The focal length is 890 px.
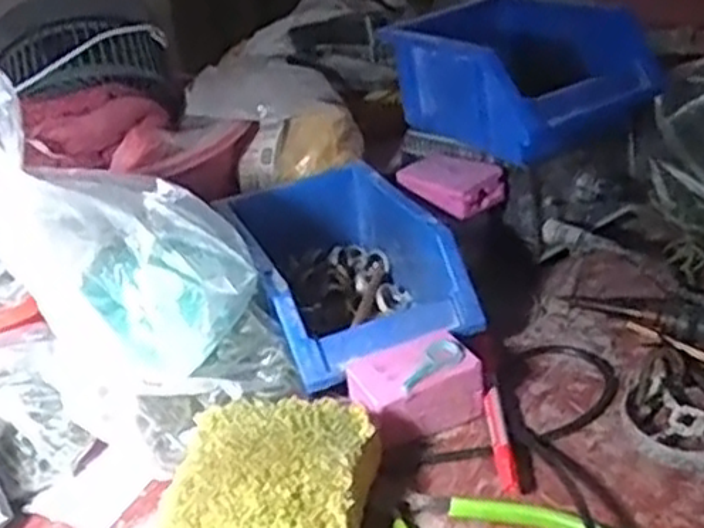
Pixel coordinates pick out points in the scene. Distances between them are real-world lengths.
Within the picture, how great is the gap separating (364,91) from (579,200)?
21.8cm

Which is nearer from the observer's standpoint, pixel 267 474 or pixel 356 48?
pixel 267 474

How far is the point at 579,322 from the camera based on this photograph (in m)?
0.593

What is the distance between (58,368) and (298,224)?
23.8 cm

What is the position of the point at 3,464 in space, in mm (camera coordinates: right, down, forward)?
(-194, 112, 488)

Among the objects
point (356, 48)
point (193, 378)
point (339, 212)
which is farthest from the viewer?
point (356, 48)

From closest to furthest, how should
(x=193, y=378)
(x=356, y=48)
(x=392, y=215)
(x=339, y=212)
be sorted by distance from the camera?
(x=193, y=378)
(x=392, y=215)
(x=339, y=212)
(x=356, y=48)

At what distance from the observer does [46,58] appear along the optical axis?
683 mm

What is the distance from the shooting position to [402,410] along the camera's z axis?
1.627 feet

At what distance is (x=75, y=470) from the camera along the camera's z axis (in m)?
0.513

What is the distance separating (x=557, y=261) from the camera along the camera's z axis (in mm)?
658

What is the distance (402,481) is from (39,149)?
1.301ft

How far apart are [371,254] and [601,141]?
20.4 cm

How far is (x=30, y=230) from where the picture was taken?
46.7 centimetres

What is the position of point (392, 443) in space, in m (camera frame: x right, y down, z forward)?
(0.022, 0.100, 0.493)

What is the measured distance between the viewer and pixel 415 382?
493 millimetres

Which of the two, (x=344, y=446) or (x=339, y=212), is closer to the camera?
(x=344, y=446)

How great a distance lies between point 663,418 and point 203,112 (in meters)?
0.391

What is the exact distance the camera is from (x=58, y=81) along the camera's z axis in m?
0.674

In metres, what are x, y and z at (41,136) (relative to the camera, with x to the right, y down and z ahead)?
(-0.240, -0.098, 0.680)

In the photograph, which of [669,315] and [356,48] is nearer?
[669,315]

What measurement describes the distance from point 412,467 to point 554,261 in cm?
23.4

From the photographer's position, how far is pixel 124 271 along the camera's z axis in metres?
0.488
